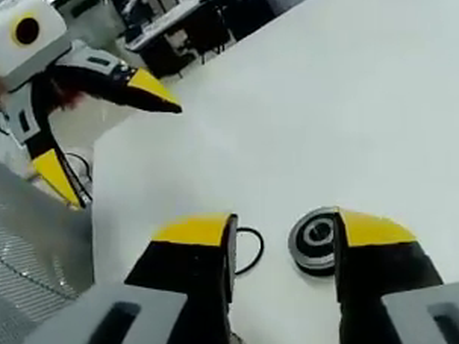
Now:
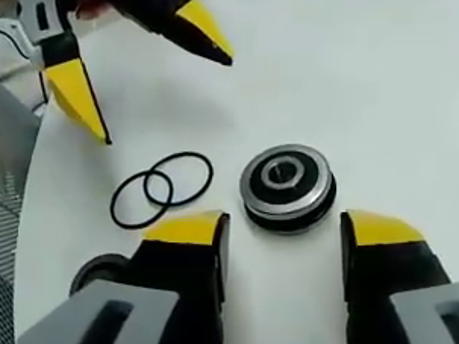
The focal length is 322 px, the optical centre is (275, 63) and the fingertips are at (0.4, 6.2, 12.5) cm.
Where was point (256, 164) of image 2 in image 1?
[298, 228]
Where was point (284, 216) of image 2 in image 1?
[327, 264]
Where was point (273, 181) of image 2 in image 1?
[313, 239]
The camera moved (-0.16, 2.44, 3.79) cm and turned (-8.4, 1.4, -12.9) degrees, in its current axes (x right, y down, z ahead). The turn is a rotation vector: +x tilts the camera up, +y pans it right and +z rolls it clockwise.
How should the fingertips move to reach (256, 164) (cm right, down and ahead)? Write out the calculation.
In image 1: (298, 228)
Lens distortion: too large to triangulate
Estimated depth ≈ 14.9 cm
Right of the camera = (x - centre x) · depth / focal length = (256 - 275) · 14.9 / 322 = -0.9 cm
Down from the camera = (y - centre y) · depth / focal length = (164 - 63) · 14.9 / 322 = 4.7 cm
Offset = (right, down, depth) - fingertips = (-0.9, 4.7, 14.9) - (0.4, 6.2, 12.5) = (-1.3, -1.5, 2.4) cm
Between the fingers? no
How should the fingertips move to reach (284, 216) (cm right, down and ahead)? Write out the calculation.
In image 1: (327, 264)
Lens distortion: too large to triangulate
Estimated depth ≈ 12.3 cm
Right of the camera ≈ 0.4 cm
Down from the camera ≈ 6.4 cm
Offset = (right, down, depth) - fingertips = (0.4, 6.4, 12.3) - (0.4, 6.2, 12.5) = (0.0, 0.2, -0.2) cm
Between the fingers? yes
